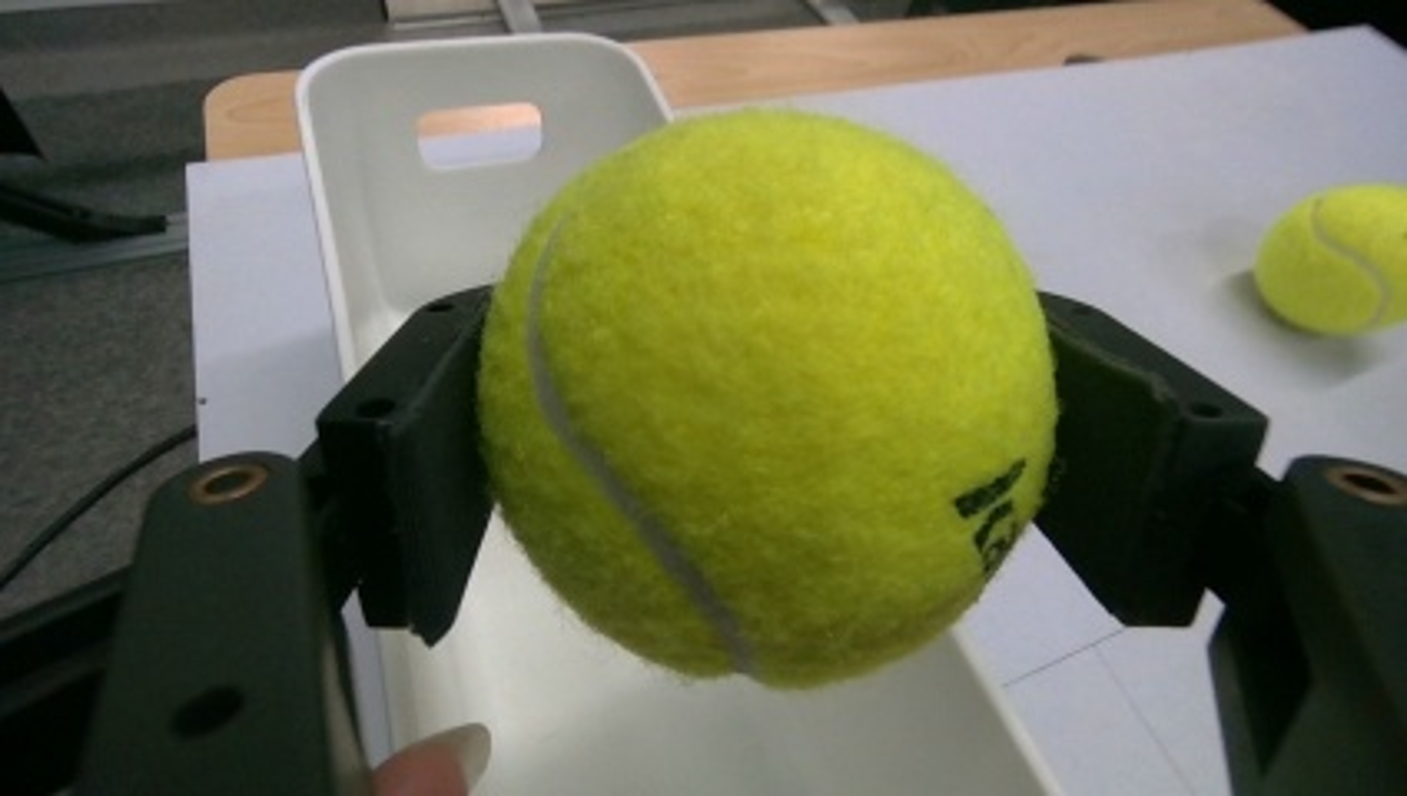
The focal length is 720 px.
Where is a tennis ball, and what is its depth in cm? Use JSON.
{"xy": [1332, 263], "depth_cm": 30.4}
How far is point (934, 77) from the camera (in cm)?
47.1
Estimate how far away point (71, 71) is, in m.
1.320
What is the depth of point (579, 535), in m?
0.064
